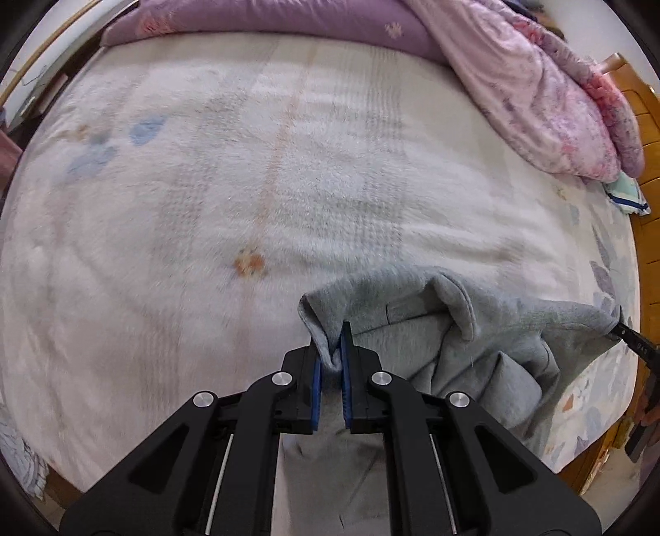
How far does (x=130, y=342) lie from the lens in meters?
0.176

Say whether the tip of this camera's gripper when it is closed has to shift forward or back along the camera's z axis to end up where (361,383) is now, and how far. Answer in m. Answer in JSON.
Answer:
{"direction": "back", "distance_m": 0.054}

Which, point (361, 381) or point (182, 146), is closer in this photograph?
point (361, 381)

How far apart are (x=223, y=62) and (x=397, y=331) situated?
1.339 ft

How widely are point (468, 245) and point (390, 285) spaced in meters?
0.197

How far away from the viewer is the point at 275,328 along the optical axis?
0.672ft

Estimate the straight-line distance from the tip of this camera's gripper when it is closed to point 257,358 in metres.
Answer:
0.101

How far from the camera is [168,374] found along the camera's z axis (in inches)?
7.08

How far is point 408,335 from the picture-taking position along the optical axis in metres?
0.127

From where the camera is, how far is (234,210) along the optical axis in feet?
0.728

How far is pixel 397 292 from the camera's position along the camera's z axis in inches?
4.80

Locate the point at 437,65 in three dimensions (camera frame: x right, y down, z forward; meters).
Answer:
(0.207, -0.385, 0.339)

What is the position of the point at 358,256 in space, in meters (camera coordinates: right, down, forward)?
(0.026, -0.008, 0.227)

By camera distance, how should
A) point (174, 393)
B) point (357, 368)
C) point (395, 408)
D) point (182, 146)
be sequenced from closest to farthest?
point (395, 408), point (357, 368), point (174, 393), point (182, 146)

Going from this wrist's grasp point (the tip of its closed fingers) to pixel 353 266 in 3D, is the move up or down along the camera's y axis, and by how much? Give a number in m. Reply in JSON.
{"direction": "up", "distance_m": 0.034}

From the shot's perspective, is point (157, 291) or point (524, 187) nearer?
point (157, 291)

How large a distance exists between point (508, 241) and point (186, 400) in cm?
42.2

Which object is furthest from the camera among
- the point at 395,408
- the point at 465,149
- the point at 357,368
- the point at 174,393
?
the point at 465,149

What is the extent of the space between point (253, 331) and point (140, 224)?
16.0 cm

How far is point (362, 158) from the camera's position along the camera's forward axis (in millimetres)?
258

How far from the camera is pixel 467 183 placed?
0.286 meters

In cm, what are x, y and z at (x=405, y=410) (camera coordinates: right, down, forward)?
(2.1, 4.1, 6.0)

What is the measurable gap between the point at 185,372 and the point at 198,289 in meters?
0.078

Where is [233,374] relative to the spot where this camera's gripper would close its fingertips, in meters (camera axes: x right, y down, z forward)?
(-0.083, 0.060, 0.061)

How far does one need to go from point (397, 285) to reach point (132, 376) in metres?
0.249

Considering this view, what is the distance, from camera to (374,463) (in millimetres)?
188

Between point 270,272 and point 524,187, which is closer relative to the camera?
point 270,272
